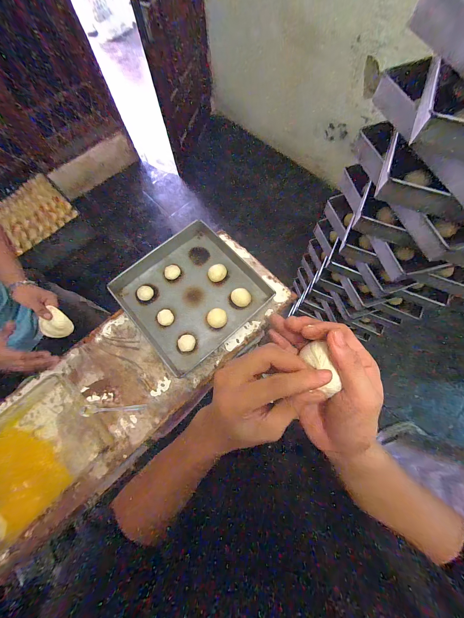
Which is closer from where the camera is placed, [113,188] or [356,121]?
[356,121]

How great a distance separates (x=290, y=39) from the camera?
1539 mm

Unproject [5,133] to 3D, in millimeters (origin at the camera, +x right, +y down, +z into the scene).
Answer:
(-1283, -995, 1289)

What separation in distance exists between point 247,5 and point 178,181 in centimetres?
119.3

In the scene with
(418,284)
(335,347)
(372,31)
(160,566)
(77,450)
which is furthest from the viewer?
(372,31)

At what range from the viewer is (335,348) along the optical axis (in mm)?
202

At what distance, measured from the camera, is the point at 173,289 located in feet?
2.754

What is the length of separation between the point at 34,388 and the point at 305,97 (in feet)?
7.826

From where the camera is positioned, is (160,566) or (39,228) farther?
(39,228)

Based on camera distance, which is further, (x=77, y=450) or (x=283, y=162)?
(x=283, y=162)

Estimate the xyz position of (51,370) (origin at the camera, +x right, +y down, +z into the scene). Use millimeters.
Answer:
(-580, 197, 731)

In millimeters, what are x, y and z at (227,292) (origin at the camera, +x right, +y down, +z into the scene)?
(-16, -60, 827)

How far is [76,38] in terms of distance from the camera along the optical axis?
1.415 m

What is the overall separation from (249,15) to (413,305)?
2.211 m

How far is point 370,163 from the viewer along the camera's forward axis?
2.077ft

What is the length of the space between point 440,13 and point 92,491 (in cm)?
129.4

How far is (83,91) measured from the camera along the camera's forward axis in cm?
157.0

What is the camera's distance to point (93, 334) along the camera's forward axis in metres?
0.785

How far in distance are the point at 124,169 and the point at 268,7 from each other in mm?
1464

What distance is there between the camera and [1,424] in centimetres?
65.5

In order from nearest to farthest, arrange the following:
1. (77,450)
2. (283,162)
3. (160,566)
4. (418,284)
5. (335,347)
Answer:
(335,347)
(160,566)
(77,450)
(418,284)
(283,162)

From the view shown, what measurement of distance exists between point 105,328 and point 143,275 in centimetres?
22.8

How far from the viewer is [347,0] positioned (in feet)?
4.029
